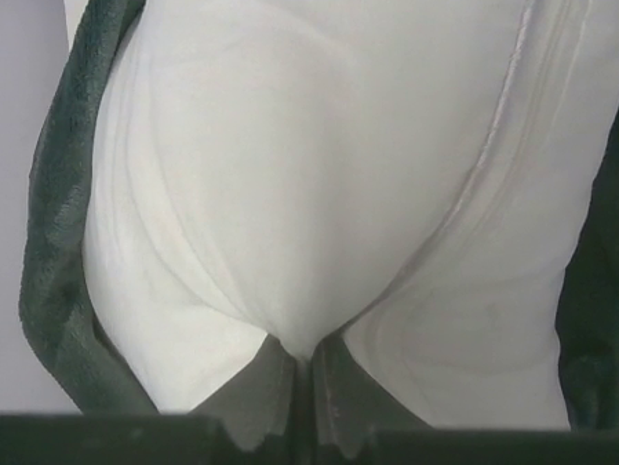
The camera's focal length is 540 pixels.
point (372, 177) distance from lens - 156 mm
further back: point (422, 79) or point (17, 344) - Point (17, 344)
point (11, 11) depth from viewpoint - 826 mm
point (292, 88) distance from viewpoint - 160 mm
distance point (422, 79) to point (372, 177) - 35 mm
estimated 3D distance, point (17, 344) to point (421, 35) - 821 mm
